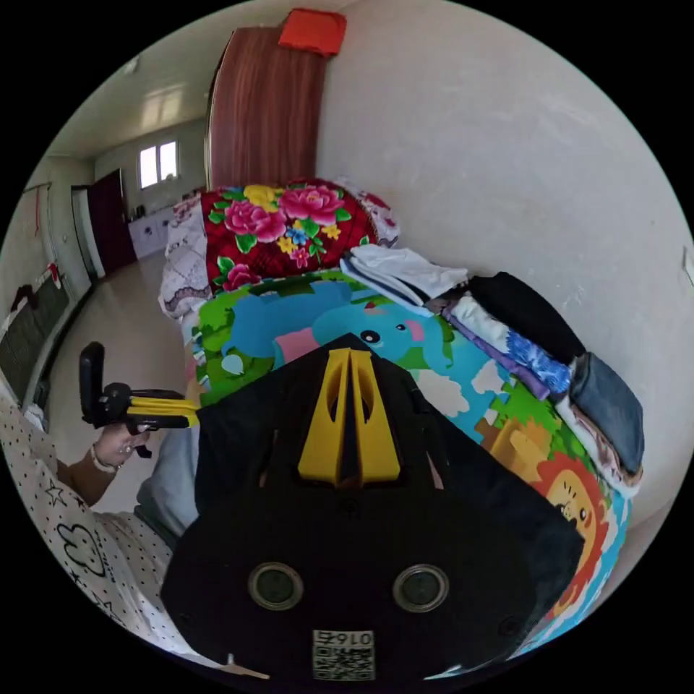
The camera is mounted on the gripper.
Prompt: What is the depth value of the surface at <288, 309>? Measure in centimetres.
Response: About 65.4 cm.

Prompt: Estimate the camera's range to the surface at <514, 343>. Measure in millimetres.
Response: About 496 mm.

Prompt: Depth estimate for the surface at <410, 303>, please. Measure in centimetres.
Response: About 72.1 cm.

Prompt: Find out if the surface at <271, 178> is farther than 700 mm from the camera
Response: Yes.

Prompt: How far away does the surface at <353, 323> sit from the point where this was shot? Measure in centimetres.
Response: About 64.1 cm.

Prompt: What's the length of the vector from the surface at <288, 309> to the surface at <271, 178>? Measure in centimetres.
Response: About 140.8 cm.

